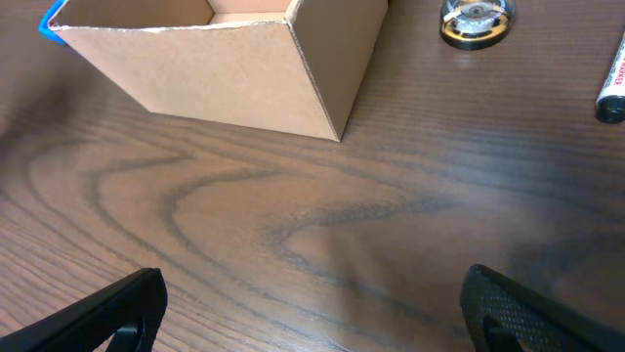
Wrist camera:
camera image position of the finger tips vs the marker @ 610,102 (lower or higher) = lower
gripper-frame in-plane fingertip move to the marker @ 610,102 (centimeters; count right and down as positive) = (15.8, -3.7)
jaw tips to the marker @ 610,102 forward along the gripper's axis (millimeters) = 96
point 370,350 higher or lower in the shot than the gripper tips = lower
